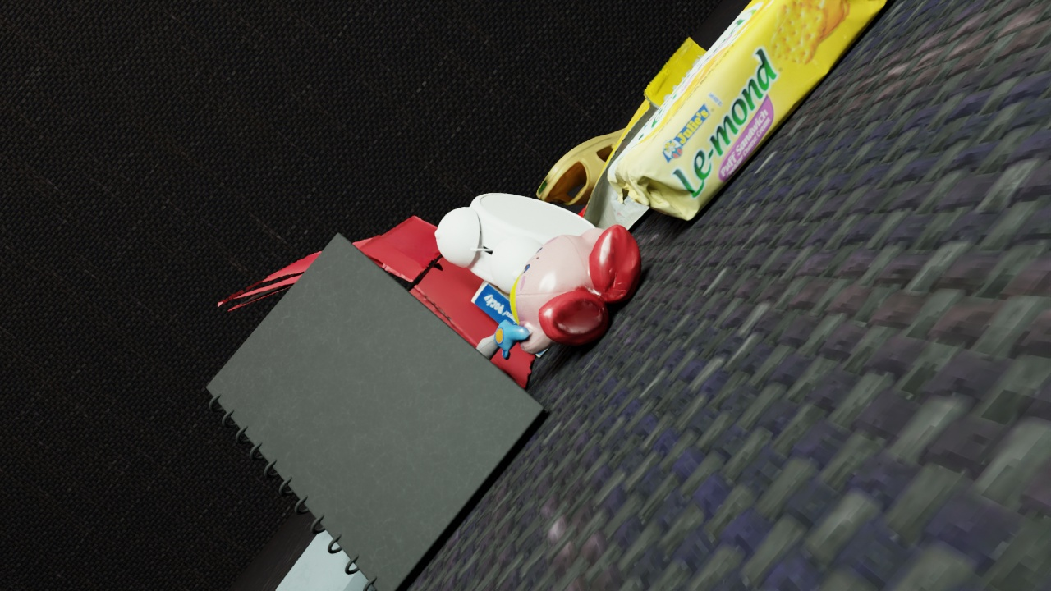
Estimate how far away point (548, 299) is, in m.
0.529
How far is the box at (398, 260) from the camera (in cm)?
71.9
